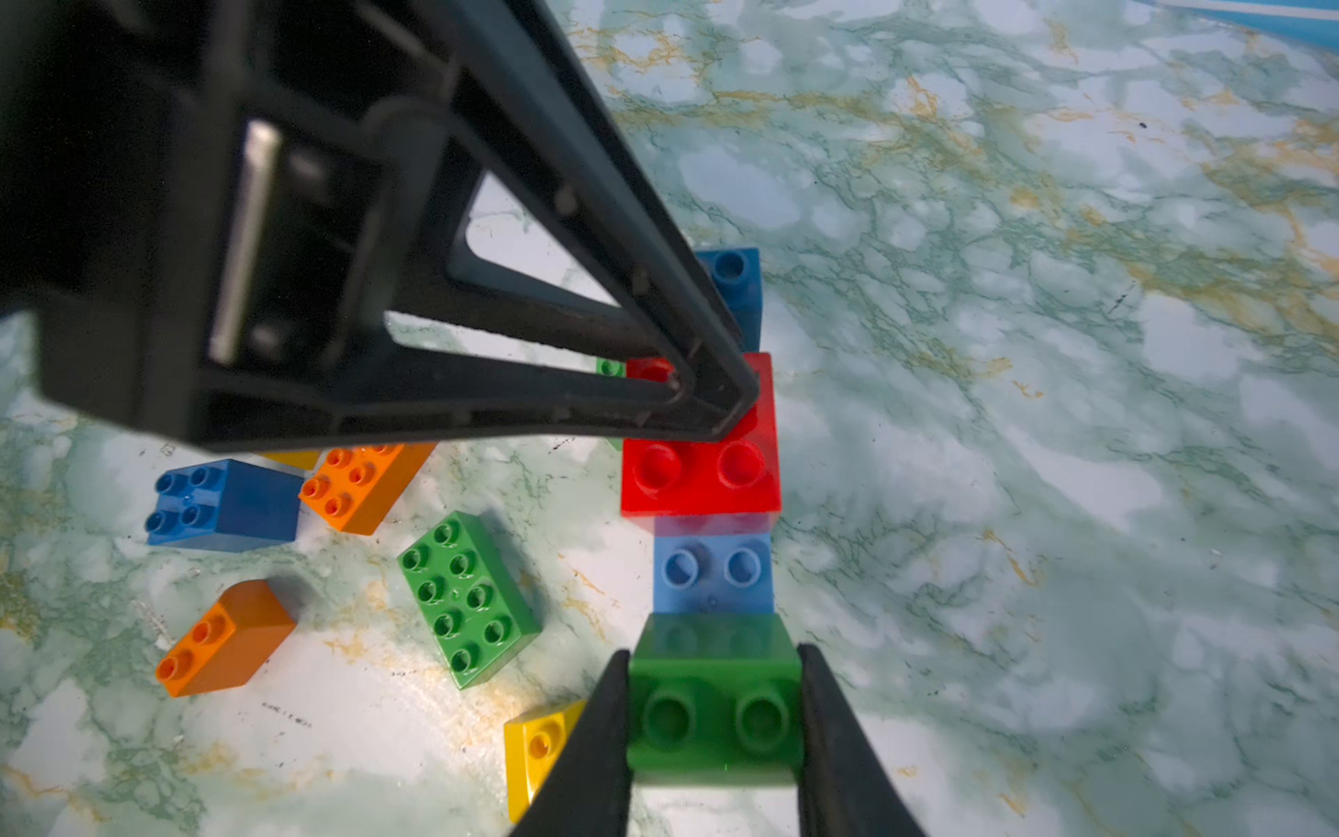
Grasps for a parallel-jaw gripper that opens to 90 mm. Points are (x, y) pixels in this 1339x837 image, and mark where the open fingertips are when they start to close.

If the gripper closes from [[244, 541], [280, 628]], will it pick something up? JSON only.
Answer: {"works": false, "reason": "blocked"}

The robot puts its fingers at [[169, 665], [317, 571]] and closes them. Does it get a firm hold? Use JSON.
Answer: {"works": true}

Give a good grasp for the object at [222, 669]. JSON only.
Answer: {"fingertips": [[165, 714], [305, 557]]}

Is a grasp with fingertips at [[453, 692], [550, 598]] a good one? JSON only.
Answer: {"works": true}

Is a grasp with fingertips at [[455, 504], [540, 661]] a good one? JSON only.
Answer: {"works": true}

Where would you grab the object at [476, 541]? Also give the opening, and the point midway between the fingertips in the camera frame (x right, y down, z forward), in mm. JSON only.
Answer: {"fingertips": [[423, 636], [528, 552]], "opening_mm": 55, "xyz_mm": [-99, 77, 210]}

